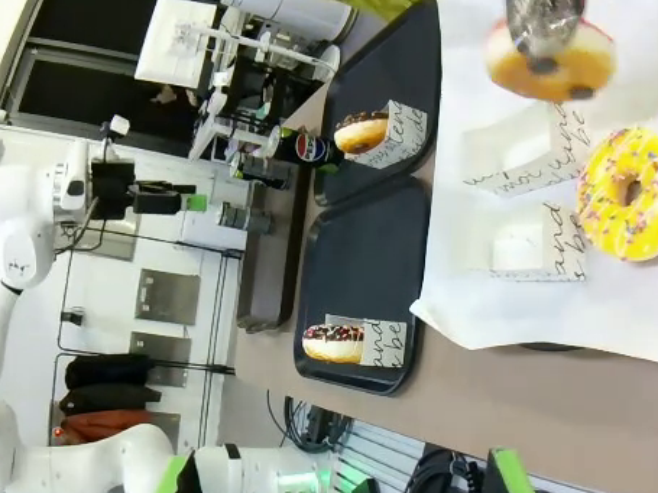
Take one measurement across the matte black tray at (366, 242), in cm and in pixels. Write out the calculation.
Physical span ≈ 26.3 cm
Edge pixels: (352, 387), (372, 190)
Span in the image = √((372 - 352)² + (387 - 190)²) = 198 px
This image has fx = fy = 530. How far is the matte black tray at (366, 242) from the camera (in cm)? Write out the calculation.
Depth = focal length × physical span / span in the image = 530 × 26.3 / 198 = 70.4 cm
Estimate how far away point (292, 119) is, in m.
1.07
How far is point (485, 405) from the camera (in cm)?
46.1
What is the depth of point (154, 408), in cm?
415.9
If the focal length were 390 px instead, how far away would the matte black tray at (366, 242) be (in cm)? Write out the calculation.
Depth = focal length × physical span / span in the image = 390 × 26.3 / 198 = 51.8 cm
